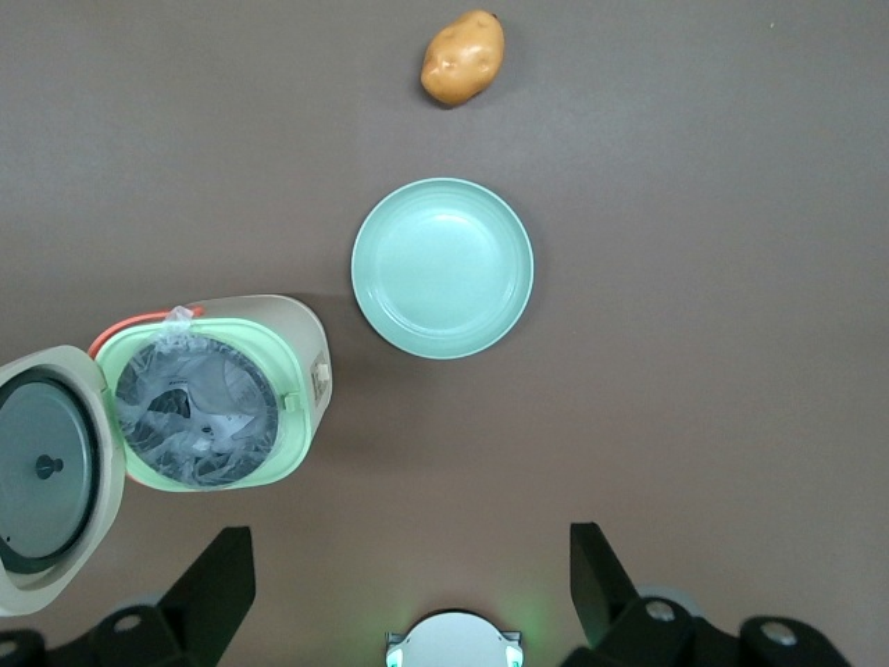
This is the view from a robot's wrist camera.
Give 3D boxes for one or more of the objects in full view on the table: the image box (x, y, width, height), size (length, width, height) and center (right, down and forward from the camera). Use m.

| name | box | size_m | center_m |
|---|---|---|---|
| turquoise plate | [351, 178, 182, 181] | [0.193, 0.193, 0.019] | [-0.002, -0.069, 0.601] |

